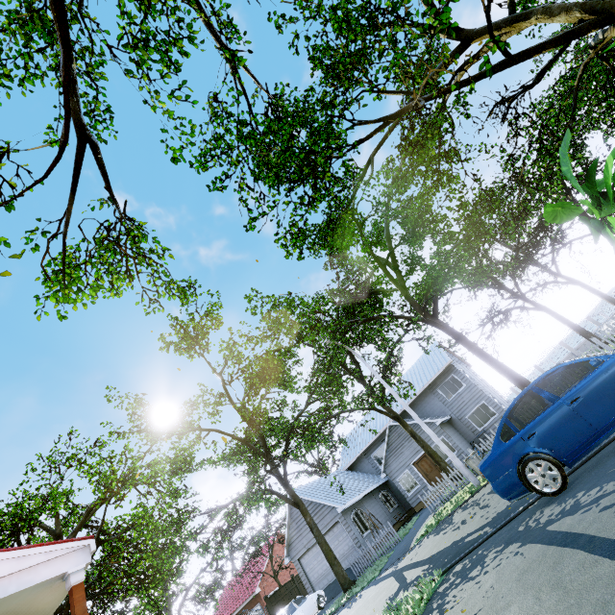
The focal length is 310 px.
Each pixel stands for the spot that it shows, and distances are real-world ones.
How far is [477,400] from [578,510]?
2397cm

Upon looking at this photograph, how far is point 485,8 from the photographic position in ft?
18.9

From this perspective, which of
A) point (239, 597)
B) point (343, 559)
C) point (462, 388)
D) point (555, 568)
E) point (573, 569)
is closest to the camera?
point (573, 569)

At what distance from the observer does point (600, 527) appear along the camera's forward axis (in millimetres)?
3238

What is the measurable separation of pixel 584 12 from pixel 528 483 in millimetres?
8743

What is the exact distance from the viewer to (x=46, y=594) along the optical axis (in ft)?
13.8

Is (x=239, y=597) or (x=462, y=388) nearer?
(x=462, y=388)

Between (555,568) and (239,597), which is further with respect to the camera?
(239,597)

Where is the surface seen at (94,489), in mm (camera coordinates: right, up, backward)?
(-8339, -7134, -12047)

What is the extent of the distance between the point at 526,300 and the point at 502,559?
19.3m

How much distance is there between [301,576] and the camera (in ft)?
73.8

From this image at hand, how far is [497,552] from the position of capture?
5.00 meters

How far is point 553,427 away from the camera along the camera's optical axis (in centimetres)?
537

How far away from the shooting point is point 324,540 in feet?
57.2

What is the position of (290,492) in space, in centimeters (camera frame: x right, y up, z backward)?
(-105, -1150, -1911)

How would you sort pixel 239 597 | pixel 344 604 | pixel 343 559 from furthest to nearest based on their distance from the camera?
pixel 239 597 > pixel 343 559 > pixel 344 604

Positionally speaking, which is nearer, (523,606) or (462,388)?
(523,606)

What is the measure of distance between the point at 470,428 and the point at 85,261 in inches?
1095

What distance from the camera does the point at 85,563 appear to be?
4285 millimetres

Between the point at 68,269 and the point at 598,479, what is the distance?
9.04 meters

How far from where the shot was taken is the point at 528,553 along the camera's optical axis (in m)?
4.00

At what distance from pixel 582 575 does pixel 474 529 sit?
20.1 feet

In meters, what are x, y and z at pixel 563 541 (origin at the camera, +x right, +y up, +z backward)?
(2.97, -2.71, -3.57)
